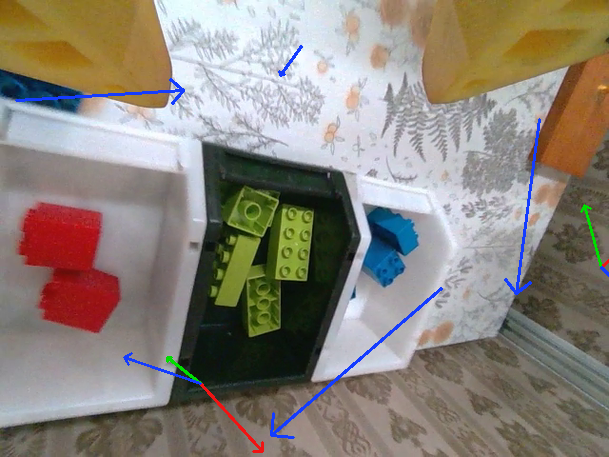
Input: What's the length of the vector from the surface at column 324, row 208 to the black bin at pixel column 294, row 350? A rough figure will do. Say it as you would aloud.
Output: Five inches.
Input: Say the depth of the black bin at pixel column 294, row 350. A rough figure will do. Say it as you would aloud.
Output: Thirteen inches.
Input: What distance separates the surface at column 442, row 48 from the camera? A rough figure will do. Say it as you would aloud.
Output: Three inches.
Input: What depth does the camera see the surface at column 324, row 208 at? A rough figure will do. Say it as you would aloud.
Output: Twelve inches.
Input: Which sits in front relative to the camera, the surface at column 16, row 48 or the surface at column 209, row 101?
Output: The surface at column 16, row 48.
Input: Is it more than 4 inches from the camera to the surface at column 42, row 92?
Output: Yes.
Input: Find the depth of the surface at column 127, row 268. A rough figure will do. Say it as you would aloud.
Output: Eleven inches.
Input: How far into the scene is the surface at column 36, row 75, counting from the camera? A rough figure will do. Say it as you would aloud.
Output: Three inches.
